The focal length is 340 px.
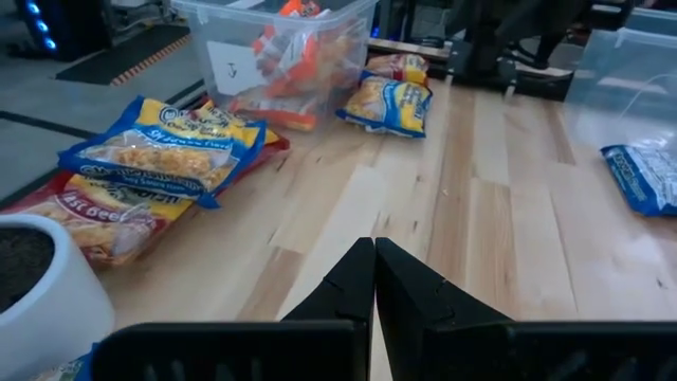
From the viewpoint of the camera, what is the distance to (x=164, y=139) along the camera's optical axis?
314 mm

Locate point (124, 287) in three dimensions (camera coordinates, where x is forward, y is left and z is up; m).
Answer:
(0.268, 0.172, -0.074)

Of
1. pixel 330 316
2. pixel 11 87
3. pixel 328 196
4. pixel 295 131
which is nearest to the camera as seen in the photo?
pixel 330 316

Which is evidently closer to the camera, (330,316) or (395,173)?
(330,316)

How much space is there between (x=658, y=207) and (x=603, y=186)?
0.063 meters

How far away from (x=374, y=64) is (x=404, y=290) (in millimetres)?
595

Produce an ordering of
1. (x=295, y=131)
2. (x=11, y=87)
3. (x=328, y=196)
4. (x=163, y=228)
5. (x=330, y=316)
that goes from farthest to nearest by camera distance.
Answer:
1. (x=11, y=87)
2. (x=295, y=131)
3. (x=328, y=196)
4. (x=163, y=228)
5. (x=330, y=316)

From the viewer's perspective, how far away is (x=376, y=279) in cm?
8.6

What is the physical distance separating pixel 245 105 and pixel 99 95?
2841mm

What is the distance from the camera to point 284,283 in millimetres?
282

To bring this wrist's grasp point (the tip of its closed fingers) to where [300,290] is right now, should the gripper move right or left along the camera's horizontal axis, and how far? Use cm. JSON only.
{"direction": "left", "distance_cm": 4.3}

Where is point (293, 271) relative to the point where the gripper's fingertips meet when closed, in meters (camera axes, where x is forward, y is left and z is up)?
(0.182, 0.051, -0.047)

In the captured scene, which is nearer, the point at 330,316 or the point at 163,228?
the point at 330,316

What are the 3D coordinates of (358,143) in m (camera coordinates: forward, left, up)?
(0.460, -0.021, 0.067)

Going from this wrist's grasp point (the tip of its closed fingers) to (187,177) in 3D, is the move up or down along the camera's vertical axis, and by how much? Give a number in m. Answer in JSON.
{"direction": "up", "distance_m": 0.033}

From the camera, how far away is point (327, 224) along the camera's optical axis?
1.106 ft

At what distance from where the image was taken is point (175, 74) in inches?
117.82

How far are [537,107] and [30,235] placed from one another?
0.684m

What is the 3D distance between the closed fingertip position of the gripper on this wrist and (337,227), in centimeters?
22.7

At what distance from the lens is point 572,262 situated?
0.319 m

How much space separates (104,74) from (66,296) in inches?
136.39

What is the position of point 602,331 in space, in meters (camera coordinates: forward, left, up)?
(0.035, -0.027, -0.014)

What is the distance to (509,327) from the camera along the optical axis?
3.6 cm

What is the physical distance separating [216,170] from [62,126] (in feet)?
8.631

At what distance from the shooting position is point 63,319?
196mm

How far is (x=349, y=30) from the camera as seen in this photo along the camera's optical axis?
444mm

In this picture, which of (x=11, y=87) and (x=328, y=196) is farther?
(x=11, y=87)
